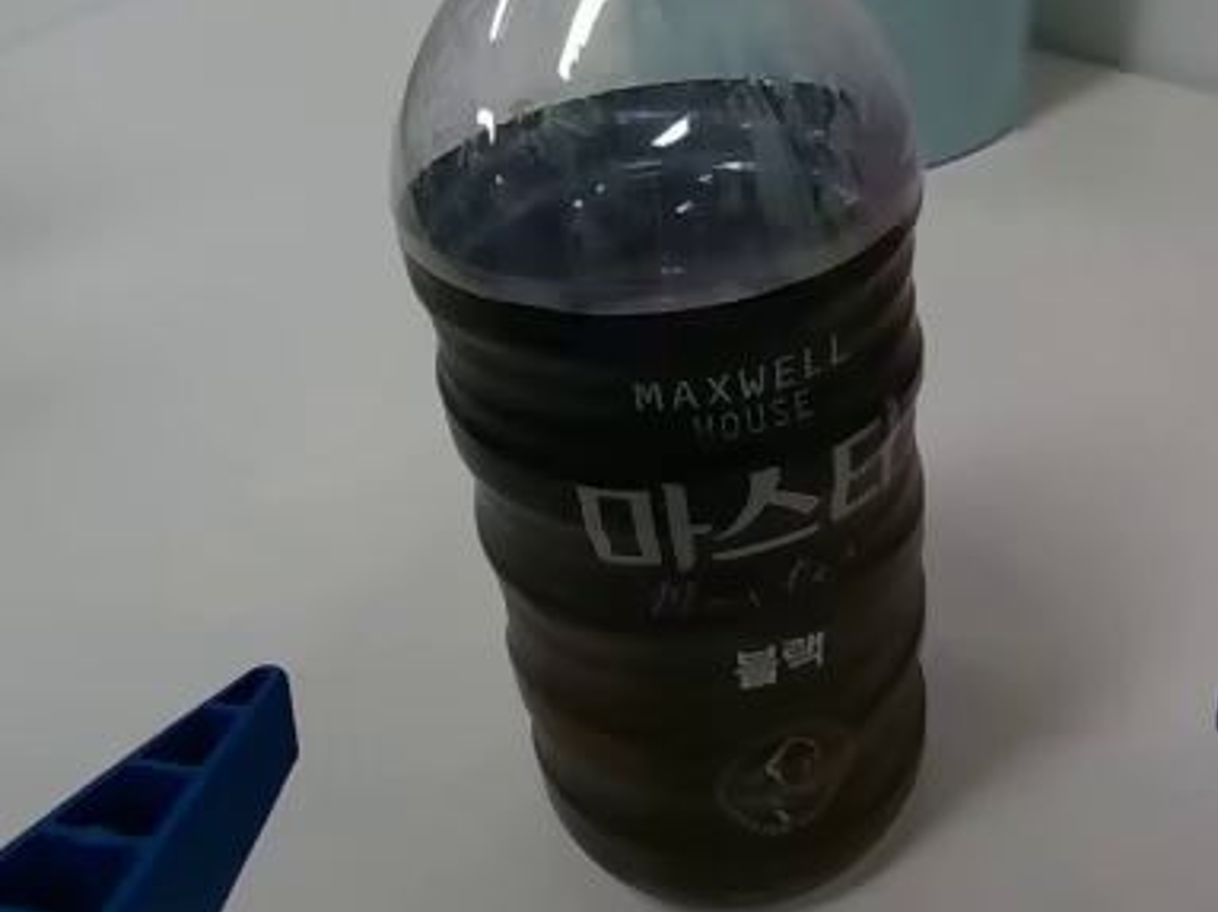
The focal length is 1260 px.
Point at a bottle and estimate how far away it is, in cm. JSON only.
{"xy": [653, 211], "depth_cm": 13.8}
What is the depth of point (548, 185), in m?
0.138
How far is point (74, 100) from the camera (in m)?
0.559
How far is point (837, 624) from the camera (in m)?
0.174
